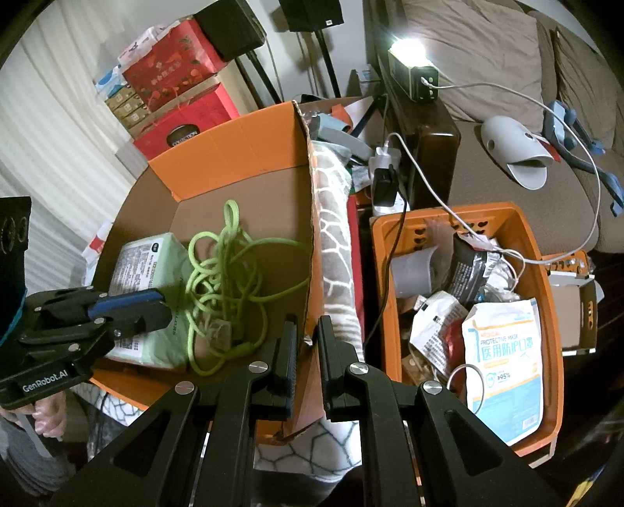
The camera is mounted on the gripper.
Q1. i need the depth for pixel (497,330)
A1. Roughly 7.7in from the viewpoint.

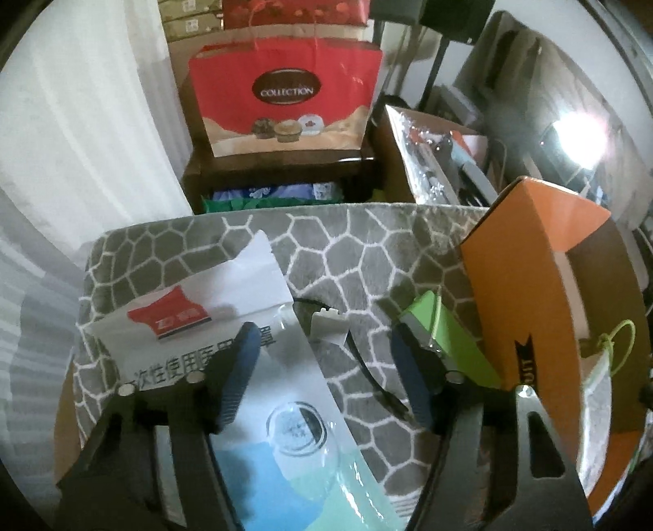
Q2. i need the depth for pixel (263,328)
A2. Roughly 5.8in from the viewpoint.

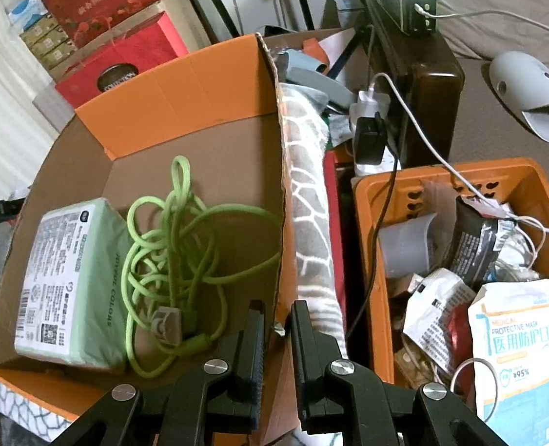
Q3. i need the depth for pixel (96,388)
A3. Roughly 7.3in from the viewpoint.

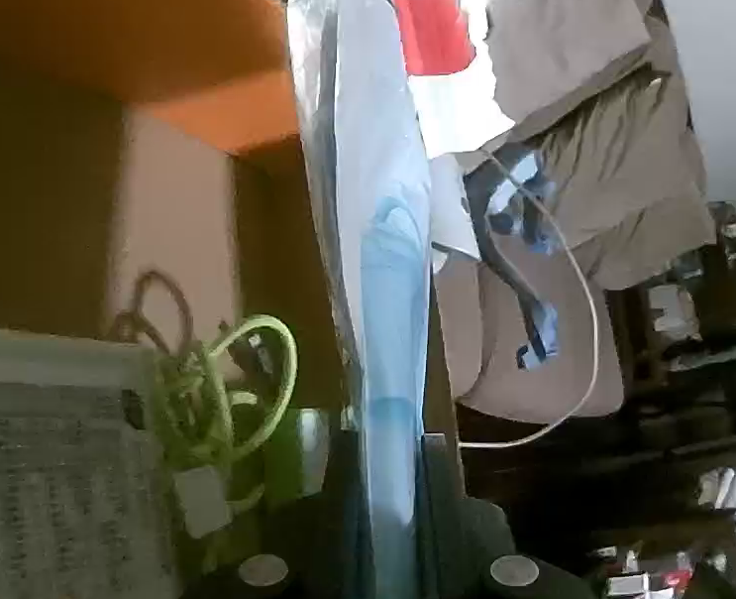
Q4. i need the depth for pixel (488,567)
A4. Roughly 3.0in from the viewpoint.

